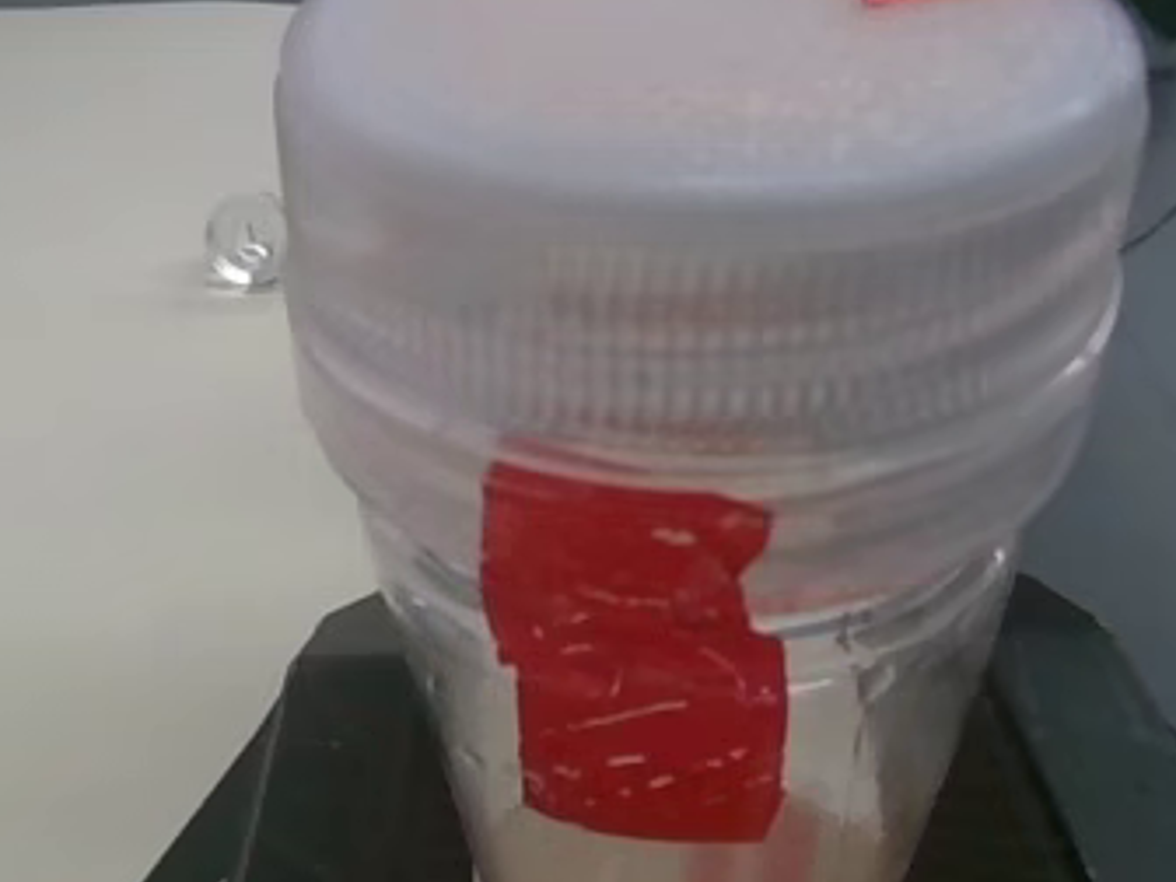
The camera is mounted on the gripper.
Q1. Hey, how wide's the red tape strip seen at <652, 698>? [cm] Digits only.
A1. 1.2

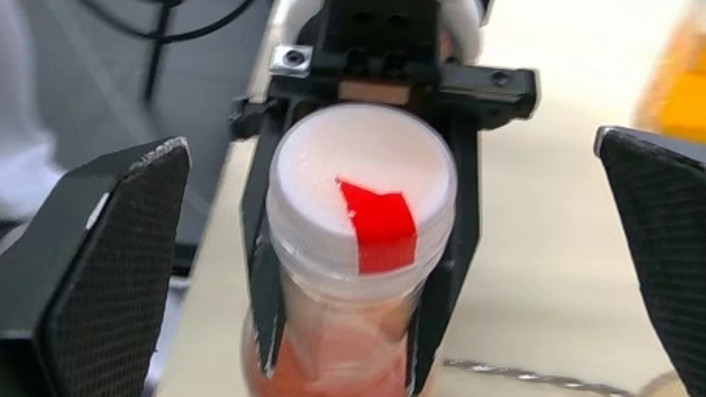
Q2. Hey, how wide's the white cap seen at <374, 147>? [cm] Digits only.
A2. 3.6

